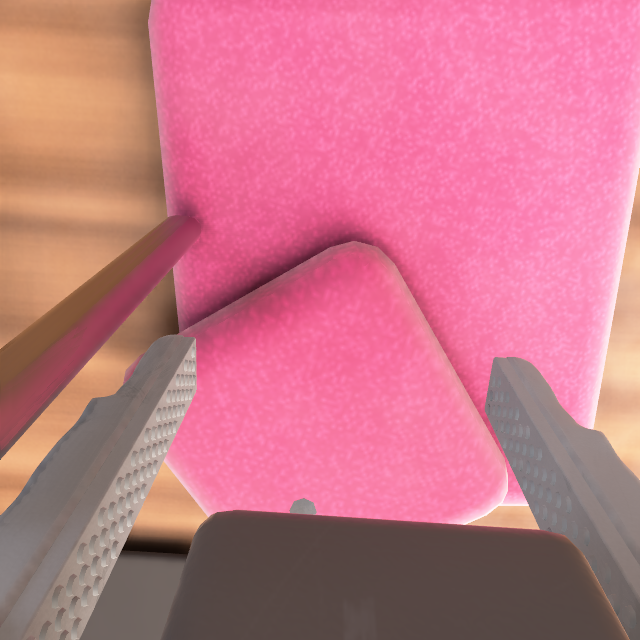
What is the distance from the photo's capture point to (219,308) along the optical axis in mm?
235

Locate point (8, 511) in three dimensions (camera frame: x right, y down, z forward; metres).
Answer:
(-0.049, 0.030, 0.094)

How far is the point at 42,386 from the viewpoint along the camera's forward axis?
0.330 feet

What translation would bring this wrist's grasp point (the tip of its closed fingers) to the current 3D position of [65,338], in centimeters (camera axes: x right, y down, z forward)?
(-5.4, -1.1, -5.5)

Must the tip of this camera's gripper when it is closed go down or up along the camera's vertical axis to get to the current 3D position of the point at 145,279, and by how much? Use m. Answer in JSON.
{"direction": "up", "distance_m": 0.025}

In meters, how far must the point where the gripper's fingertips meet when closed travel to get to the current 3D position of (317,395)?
0.054

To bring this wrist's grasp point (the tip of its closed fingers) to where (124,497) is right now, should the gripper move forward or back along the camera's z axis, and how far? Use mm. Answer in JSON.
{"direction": "back", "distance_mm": 57}

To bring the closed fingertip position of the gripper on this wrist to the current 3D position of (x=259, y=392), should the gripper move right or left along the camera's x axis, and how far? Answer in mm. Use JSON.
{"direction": "left", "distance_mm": 28}

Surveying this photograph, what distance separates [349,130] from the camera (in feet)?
0.688

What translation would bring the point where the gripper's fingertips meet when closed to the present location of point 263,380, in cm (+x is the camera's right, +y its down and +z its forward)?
(-2.7, 0.7, 5.0)

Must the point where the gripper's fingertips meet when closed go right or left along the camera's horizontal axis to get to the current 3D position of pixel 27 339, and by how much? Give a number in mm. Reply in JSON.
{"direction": "left", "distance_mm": 60}

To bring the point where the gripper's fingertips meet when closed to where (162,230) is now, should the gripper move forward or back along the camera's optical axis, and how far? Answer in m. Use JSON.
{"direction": "forward", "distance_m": 0.026}

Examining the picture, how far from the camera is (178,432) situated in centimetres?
22.6

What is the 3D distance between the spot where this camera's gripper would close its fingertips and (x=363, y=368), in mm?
48

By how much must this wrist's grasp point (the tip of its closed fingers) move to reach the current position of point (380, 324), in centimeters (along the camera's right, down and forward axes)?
(1.5, -1.3, 4.2)

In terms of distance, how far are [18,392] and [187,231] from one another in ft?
0.378

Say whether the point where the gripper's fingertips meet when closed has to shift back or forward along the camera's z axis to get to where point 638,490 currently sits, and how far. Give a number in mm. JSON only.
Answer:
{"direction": "back", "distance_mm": 59}

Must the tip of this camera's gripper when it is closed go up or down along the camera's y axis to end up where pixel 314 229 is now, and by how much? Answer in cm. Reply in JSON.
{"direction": "up", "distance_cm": 4.8}
